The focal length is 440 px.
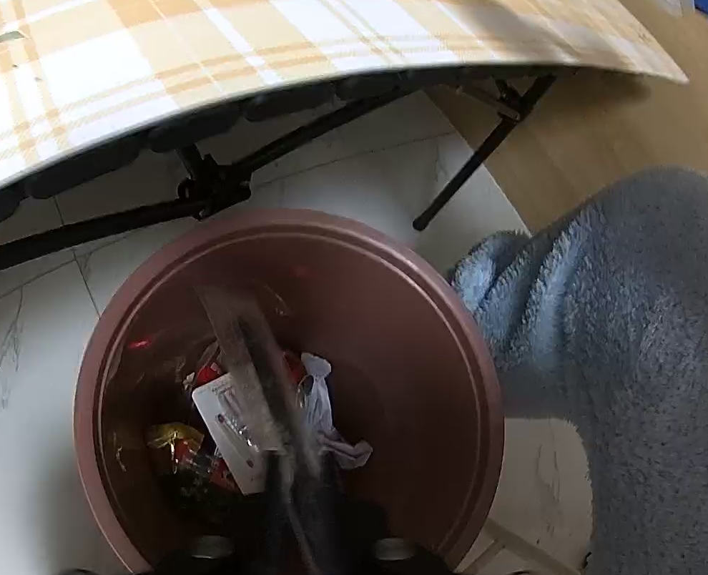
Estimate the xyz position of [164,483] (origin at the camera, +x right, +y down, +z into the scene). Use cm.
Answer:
(-15.3, 15.8, 31.0)

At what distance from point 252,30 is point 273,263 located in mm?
202

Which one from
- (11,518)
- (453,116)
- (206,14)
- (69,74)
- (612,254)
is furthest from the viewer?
(453,116)

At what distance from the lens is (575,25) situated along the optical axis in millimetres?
245

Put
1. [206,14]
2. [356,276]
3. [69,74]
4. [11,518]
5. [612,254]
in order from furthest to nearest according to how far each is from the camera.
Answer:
[11,518] → [356,276] → [612,254] → [206,14] → [69,74]

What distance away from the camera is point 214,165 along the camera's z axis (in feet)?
0.968

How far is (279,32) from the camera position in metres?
0.118

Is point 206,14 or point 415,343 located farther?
point 415,343

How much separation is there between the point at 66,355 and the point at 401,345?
1.406ft

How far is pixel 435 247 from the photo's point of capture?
2.464ft

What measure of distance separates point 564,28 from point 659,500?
0.282 meters

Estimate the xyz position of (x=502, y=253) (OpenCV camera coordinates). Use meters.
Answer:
(0.129, -0.032, 0.369)

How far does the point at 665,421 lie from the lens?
0.186 m

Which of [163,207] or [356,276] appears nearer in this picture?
[163,207]

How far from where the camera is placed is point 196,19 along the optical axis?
10.9 cm

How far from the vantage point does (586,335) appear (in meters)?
0.258

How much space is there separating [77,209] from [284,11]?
56.2 cm

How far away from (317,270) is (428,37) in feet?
0.652

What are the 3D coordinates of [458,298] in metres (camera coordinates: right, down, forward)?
(0.071, 0.006, 0.293)

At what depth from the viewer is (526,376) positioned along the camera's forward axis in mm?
314

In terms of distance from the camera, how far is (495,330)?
0.339m

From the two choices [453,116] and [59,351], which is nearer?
[59,351]

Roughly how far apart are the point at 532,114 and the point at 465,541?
2.512 ft
